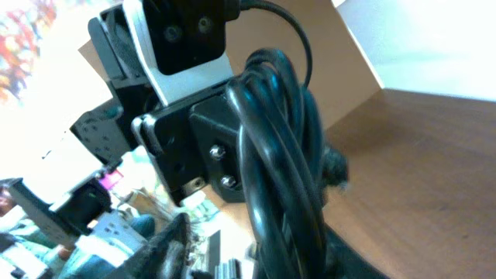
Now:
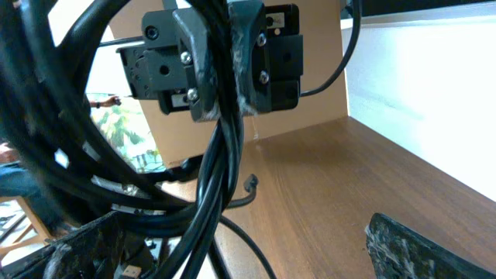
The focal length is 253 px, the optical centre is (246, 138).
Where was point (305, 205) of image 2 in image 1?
[372, 204]
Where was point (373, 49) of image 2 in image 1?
[377, 11]
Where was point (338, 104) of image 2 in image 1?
[365, 80]
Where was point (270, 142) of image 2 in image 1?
hidden
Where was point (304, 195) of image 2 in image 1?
[366, 193]
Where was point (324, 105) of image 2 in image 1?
[351, 88]
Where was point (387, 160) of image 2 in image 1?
[447, 118]
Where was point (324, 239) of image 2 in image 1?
[410, 239]
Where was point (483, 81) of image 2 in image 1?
out of view
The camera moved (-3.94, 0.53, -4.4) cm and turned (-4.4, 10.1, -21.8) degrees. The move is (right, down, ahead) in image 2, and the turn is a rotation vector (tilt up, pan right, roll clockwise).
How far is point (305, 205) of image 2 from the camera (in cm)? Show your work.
Same point in image 1: (372, 204)
Lens distortion: small
Corrected for the turn = (372, 204) rotated by (4.4, -10.1, 21.8) degrees = (293, 211)
Shift in x = 293 − 305 = -12 px
Pixels from centre = 293 − 246 = 47 px
Depth = (focal length × move right − pixels from centre × move ahead) ÷ shift = (253 × (-3.94) − 47 × (-4.4)) ÷ (-12) = (-996.82 − (-206.8)) ÷ (-12) = -790.02 ÷ (-12) = 65.8 cm
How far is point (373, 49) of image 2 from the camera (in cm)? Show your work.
Same point in image 1: (377, 11)
Lens distortion: small
Corrected for the turn = (377, 11) rotated by (4.4, -10.1, 21.8) degrees = (367, 46)
Shift in x = 367 − 373 = -6 px, too small to triangulate
Depth ≈ 81.4 cm
